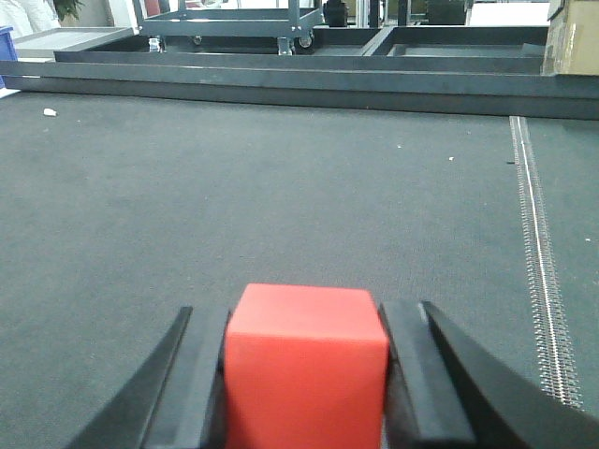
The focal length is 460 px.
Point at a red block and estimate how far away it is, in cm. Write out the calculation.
Position in the image: (306, 348)
Opposite edges: (225, 366), (386, 366)
Size in pixels = 386 − 225 = 161 px
True size ≈ 3.2 cm
Depth = focal length × true size / size in pixels = 460 × 3.2 / 161 = 9.1 cm
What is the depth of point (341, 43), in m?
1.86
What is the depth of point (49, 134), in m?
0.96
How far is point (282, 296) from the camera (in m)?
0.11
